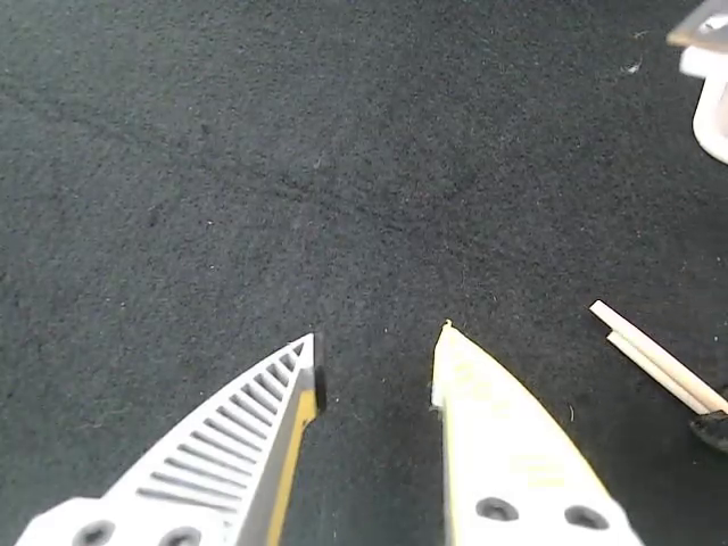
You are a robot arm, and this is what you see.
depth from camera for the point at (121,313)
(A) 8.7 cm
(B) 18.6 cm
B
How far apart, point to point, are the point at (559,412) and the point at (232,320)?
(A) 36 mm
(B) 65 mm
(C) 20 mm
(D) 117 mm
D
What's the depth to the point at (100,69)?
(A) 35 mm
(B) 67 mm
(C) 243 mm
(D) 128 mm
C
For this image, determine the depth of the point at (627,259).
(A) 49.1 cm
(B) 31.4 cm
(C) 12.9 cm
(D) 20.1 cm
D
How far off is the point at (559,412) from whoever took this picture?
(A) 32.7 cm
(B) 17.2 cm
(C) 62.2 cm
B
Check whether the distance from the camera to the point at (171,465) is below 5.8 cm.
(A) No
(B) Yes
A
